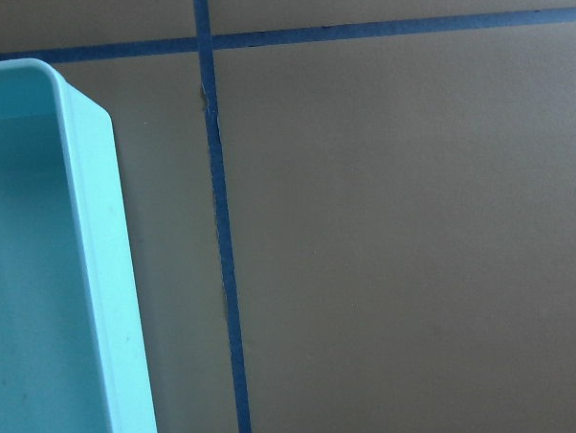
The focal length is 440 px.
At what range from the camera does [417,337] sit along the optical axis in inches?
14.00

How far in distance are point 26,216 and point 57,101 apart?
0.468 ft

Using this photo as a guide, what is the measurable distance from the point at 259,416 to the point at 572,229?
291mm

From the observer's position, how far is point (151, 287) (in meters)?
0.338

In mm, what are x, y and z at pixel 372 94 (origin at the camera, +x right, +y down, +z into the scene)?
(63, -91, 333)

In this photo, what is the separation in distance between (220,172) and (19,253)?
16.0 centimetres

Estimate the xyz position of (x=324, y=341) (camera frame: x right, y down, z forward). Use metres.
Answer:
(0.029, 0.099, 0.352)

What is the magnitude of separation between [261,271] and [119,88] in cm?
17.2

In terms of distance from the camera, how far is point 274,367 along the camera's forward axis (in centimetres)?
35.1

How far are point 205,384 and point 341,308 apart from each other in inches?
4.85

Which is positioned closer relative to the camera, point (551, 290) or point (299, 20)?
point (299, 20)

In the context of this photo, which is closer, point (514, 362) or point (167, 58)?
point (167, 58)

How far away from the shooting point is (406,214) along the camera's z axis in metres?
0.344

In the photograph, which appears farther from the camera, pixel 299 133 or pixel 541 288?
pixel 541 288

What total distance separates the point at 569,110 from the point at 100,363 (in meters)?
0.372

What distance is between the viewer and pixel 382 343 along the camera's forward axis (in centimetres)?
35.4

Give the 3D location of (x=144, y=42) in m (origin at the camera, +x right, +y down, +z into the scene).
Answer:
(-0.104, -0.126, 0.319)

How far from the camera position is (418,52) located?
0.331m

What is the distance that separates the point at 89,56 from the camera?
1.043ft

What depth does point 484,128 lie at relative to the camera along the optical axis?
34.0cm

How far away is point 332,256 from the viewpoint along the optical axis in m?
0.344
